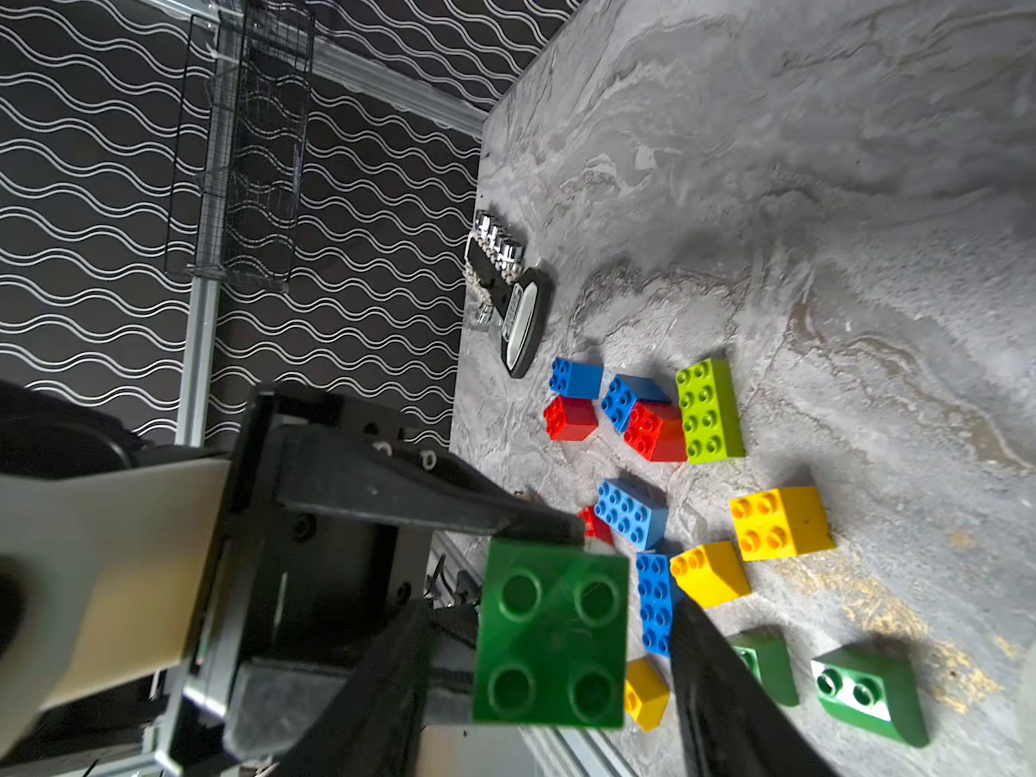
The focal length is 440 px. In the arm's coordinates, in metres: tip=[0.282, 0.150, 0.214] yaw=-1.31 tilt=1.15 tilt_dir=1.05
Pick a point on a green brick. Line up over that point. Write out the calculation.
Green brick: pixel (551, 643)
Where the gripper would land: (554, 628)
Error right in the image ≈ 0.003 m
Error up in the image ≈ -0.002 m
Image right, in the arm's axes = (cos(yaw), sin(yaw)) = (cos(-1.31), sin(-1.31)) = (0.258, -0.966)
Image up, in the arm's axes = (-sin(yaw), cos(yaw)) = (0.966, 0.258)
Move = error right × image right + error up × image up = 0.003 × (0.258, -0.966) + (-0.002) × (0.966, 0.258) = (-0.001, -0.003) m
New position = tip + move = (0.282, 0.150) + (-0.001, -0.003) = (0.281, 0.147) m
Distance to move = √((-0.001)² + (-0.003)²) = 0.003 m
Lined up before moving (within 0.02 m)? 0.003 < 0.02, so yes
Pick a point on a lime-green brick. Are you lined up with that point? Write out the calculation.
Lime-green brick: pixel (707, 392)
Where the gripper would land: (554, 628)
Error right in the image ≈ -0.100 m (measured parallel to the ground, though from here the point appears right of the landing spot)
Error up in the image ≈ 0.090 m
Image right, in the arm's axes = (cos(yaw), sin(yaw)) = (cos(-1.31), sin(-1.31)) = (0.258, -0.966)
Image up, in the arm's axes = (-sin(yaw), cos(yaw)) = (0.966, 0.258)
Move = error right × image right + error up × image up = -0.100 × (0.258, -0.966) + 0.090 × (0.966, 0.258) = (0.061, 0.120) m
New position = tip + move = (0.282, 0.150) + (0.061, 0.120) = (0.343, 0.270) m
Distance to move = √(0.061² + 0.120²) = 0.135 m
Lined up (within 0.02 m)? 0.135 ≥ 0.02, so no
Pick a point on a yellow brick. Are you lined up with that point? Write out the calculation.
Yellow brick: pixel (780, 519)
Where the gripper would land: (554, 628)
Error right in the image ≈ -0.049 m (measured parallel to the ground, though from here the point appears right of the landing spot)
Error up in the image ≈ 0.015 m
Image right, in the arm's axes = (cos(yaw), sin(yaw)) = (cos(-1.31), sin(-1.31)) = (0.258, -0.966)
Image up, in the arm's axes = (-sin(yaw), cos(yaw)) = (0.966, 0.258)
Move = error right × image right + error up × image up = -0.049 × (0.258, -0.966) + 0.015 × (0.966, 0.258) = (0.002, 0.051) m
New position = tip + move = (0.282, 0.150) + (0.002, 0.051) = (0.284, 0.201) m
Distance to move = √(0.002² + 0.051²) = 0.051 m
Lined up (within 0.02 m)? 0.051 ≥ 0.02, so no
